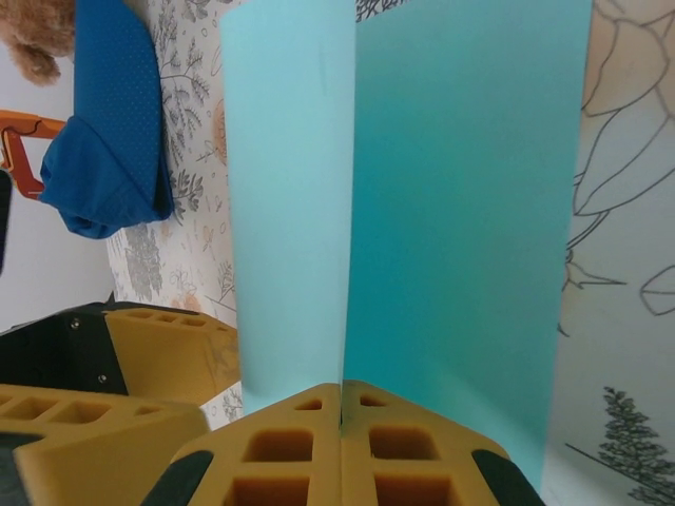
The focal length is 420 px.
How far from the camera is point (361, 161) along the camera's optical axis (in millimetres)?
120

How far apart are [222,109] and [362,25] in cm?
10.2

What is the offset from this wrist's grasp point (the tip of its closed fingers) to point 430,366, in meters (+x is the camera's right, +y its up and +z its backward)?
(0.024, 0.004, -0.016)

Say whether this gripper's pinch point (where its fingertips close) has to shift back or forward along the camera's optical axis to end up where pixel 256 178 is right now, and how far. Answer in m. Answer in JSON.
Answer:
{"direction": "forward", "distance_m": 0.034}

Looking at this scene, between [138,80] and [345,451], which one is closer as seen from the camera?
[345,451]

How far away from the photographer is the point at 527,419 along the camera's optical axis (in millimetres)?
88

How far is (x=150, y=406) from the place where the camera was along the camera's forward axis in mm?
105

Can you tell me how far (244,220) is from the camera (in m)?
0.134

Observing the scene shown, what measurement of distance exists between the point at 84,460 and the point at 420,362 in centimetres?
8.1

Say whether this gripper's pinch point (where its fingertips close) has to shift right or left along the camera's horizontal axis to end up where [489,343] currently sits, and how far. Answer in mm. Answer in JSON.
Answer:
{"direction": "right", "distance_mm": 34}

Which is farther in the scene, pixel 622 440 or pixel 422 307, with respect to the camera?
pixel 422 307

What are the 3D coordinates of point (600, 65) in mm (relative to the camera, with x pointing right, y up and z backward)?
(44, 31, -68)

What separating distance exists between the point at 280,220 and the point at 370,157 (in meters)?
0.032

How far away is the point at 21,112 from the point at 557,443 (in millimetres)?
700

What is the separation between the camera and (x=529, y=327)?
0.280 ft

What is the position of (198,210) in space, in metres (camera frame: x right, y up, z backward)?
(-0.080, 0.024, -0.238)

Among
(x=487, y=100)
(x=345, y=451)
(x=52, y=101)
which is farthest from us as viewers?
(x=52, y=101)

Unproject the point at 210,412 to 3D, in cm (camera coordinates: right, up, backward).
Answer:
(-8.7, -10.9, -28.0)

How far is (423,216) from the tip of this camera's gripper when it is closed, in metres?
0.049

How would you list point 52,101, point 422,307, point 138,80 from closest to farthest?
point 422,307
point 138,80
point 52,101

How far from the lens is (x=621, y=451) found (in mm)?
74

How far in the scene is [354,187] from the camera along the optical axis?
123 millimetres

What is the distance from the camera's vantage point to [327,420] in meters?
0.074

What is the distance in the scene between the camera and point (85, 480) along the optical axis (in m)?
0.087

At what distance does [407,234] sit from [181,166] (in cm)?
18.8

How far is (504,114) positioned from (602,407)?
0.059 meters
